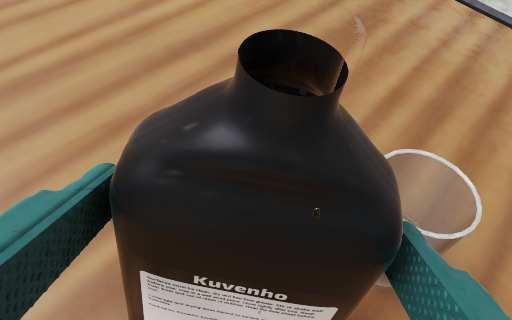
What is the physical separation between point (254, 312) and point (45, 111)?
0.289 metres

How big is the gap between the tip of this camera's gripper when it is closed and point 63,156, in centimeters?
22.0

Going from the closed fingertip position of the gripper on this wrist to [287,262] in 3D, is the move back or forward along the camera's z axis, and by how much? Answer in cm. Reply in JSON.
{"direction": "back", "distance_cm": 4.4}

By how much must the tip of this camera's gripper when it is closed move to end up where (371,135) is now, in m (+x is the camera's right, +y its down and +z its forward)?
(0.115, -0.051, 0.223)

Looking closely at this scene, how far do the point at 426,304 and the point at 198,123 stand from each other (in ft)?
0.339

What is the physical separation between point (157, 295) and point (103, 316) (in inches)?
4.08

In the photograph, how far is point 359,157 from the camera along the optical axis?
0.487ft

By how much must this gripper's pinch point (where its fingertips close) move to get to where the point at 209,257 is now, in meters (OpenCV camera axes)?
(-0.017, 0.011, -0.040)

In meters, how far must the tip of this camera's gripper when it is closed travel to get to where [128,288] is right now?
0.070

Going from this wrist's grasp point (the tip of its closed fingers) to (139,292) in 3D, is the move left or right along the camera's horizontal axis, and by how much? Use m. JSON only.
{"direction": "left", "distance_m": 0.054}

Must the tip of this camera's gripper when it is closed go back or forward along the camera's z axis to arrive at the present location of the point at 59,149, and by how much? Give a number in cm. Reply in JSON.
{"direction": "forward", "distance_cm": 15.5}

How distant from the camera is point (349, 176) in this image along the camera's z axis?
5.61 inches

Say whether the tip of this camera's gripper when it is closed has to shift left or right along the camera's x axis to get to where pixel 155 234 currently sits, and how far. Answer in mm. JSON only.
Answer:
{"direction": "left", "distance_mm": 37}

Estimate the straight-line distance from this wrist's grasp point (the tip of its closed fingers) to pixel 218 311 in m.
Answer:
0.047

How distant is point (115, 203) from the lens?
0.161 m

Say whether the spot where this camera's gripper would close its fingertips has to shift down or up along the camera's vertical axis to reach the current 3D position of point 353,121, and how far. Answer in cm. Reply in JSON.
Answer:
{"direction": "up", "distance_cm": 4.1}

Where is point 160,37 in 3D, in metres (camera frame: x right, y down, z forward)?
(-0.106, -0.137, 0.483)

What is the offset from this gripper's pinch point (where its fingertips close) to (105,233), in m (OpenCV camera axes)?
(-0.109, 0.027, 0.111)

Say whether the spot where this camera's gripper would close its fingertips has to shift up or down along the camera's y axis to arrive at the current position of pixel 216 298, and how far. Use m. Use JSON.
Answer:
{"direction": "down", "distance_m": 0.034}

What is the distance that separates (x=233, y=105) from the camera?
13.6cm
